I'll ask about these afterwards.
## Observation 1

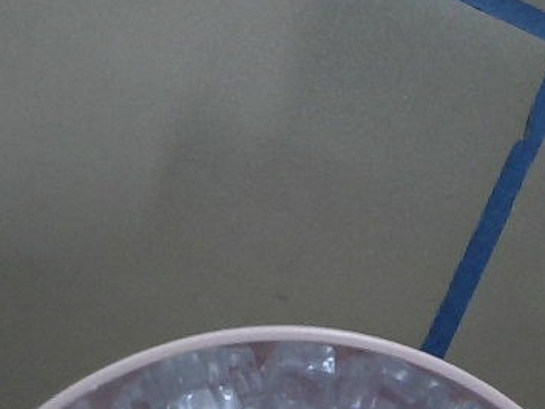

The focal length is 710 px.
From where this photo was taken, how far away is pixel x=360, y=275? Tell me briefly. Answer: Roughly 280 millimeters.
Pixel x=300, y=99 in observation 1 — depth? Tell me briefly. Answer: Approximately 277 millimeters.
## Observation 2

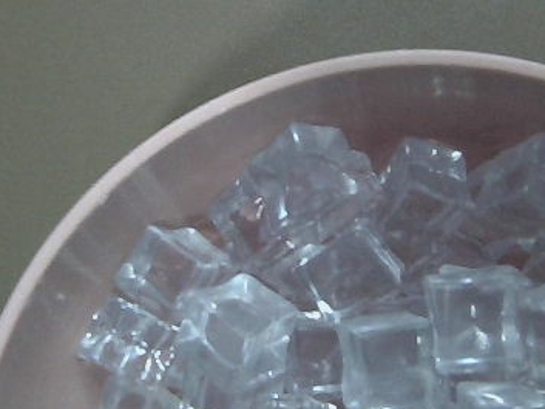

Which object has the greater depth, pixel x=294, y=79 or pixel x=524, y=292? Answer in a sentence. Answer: Pixel x=524, y=292 sits farther back.
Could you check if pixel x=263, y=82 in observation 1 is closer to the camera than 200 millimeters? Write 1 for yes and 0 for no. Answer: 0
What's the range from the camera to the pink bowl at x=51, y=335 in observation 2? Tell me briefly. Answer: 175 millimeters or so.
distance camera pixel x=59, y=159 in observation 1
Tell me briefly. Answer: Around 276 millimeters.
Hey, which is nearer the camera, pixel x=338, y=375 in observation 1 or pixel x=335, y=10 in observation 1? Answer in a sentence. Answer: Pixel x=338, y=375 in observation 1 is nearer the lens.
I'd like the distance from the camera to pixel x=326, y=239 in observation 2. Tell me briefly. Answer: 192 millimeters.
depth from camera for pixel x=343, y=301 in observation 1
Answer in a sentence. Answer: I'd estimate 280 millimeters.
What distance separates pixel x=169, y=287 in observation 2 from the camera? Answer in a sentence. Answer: It's about 194 millimeters away.
